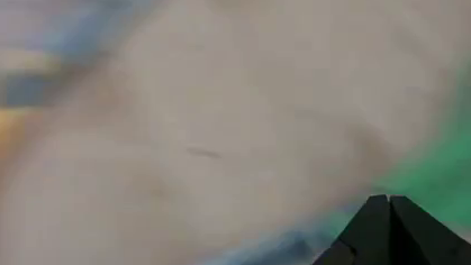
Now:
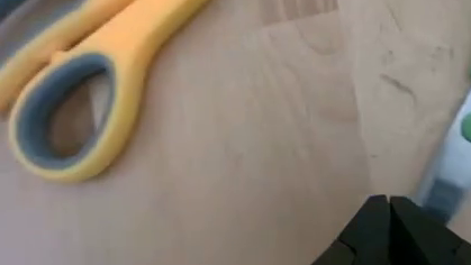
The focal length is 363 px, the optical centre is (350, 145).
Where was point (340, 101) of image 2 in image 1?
[135, 191]
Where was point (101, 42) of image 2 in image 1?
out of view
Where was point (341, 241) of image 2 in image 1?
on the gripper
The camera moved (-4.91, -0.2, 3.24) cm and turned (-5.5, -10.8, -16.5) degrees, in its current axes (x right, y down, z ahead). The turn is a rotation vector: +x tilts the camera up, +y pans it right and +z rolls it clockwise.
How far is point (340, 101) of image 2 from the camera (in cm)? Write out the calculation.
Same point in image 1: (135, 191)
Lens distortion: small
With the camera's turn undone = (135, 191) rotated by (5.5, 10.8, 16.5) degrees = (219, 106)
Parallax in x = 219 − 340 = -121 px
Pixels from centre = 219 − 350 = -131 px
Depth = (focal length × move right − pixels from centre × move ahead) / parallax = (363 × (-4.91) − (-131) × 3.24) / (-121) = (-1782.33 − (-424.44)) / (-121) = -1357.89 / (-121) = 11.2 cm
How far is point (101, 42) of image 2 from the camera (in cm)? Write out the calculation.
Same point in image 1: out of view, so can't triangulate
Depth ≈ 11.9 cm
